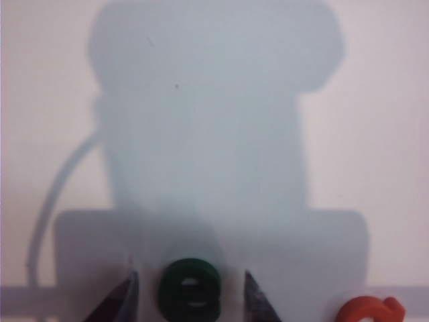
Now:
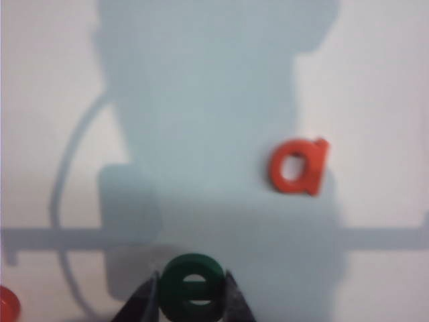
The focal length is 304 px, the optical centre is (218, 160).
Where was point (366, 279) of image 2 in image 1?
out of view
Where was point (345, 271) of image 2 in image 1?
out of view
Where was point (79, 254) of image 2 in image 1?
out of view
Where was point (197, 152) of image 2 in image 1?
hidden
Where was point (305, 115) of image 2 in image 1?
[372, 266]
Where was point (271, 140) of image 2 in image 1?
[334, 289]
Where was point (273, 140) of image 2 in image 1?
[336, 289]
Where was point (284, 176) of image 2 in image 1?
out of view
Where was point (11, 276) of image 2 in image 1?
out of view
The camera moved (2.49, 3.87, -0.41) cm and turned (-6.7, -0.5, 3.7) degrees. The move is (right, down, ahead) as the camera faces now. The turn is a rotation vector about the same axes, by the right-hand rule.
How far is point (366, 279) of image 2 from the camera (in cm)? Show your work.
Same point in image 1: out of view, so can't triangulate
Estimated depth ~ 13.6 cm
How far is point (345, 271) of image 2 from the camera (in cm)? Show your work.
Same point in image 1: out of view, so can't triangulate
Estimated depth ~ 13.5 cm
